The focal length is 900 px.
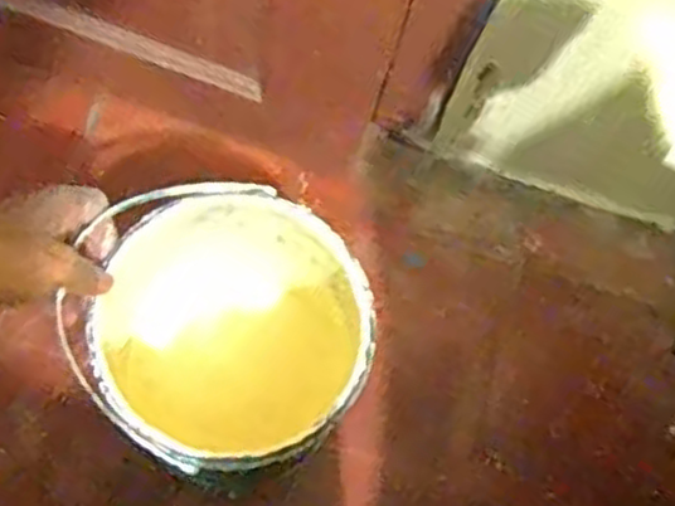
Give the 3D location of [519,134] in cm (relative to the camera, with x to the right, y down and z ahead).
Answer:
(14.5, -9.6, 76.7)

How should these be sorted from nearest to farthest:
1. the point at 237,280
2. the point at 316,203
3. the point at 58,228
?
1. the point at 58,228
2. the point at 237,280
3. the point at 316,203

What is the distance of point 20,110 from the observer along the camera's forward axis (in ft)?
2.518

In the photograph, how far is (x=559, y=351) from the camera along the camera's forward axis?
77.6 centimetres

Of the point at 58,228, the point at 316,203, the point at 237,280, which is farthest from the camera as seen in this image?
the point at 316,203

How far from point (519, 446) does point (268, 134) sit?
13.22 inches

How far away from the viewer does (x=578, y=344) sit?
2.546 ft

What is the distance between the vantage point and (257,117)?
0.789 metres

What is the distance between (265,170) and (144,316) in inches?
7.05

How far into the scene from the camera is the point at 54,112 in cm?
78.4

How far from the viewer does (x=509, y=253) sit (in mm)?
797

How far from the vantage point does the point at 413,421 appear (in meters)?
0.772

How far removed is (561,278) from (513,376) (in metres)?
0.092

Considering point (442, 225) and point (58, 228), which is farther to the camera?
point (442, 225)

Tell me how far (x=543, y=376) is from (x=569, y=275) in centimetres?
8.9

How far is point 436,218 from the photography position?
0.796 metres

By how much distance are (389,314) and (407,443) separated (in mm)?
110

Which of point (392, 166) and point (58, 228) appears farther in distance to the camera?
point (392, 166)

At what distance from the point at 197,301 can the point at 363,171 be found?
18.6 centimetres

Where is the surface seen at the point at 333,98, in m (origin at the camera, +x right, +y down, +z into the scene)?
(-0.005, -0.129, 0.776)

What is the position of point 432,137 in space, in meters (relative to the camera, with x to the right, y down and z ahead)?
(0.079, -0.097, 0.793)

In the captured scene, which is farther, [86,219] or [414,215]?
[414,215]

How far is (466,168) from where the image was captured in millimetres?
801
